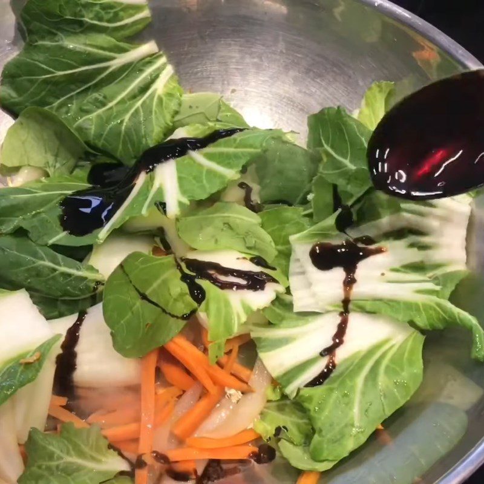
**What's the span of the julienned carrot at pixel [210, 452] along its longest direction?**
43 millimeters

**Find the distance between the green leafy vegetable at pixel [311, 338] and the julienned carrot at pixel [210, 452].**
73 millimeters

